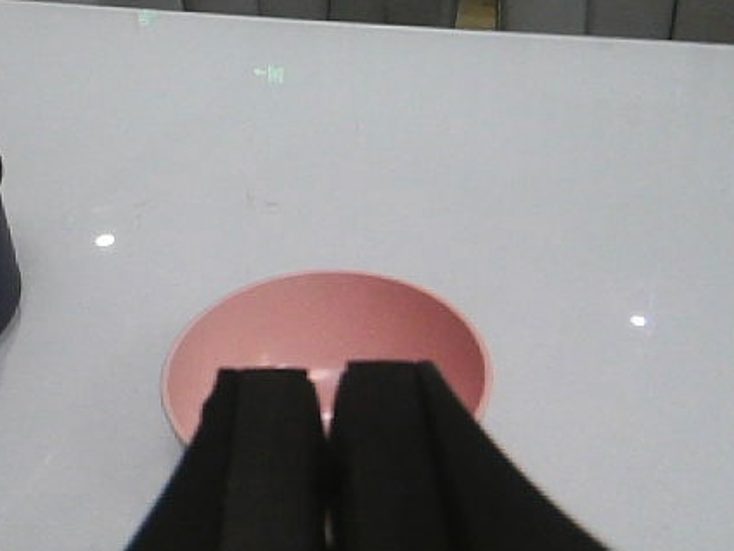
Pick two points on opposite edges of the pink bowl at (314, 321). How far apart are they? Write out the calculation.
Physical size ≈ 13.1 cm
Opposite edges: (165, 364), (479, 336)
Size in the image = √((479 − 165)² + (364 − 336)²) = 315 px
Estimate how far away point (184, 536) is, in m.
0.078
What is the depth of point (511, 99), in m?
0.727
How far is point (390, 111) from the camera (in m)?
0.718
